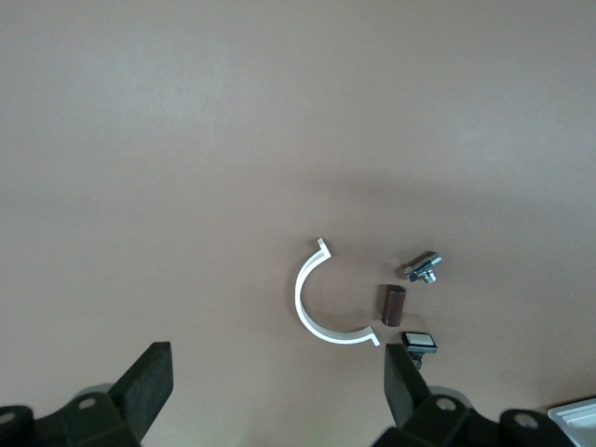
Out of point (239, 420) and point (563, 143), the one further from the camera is point (239, 420).
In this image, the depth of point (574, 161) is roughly 54.1 centimeters.
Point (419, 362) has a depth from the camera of 60.0 centimeters.
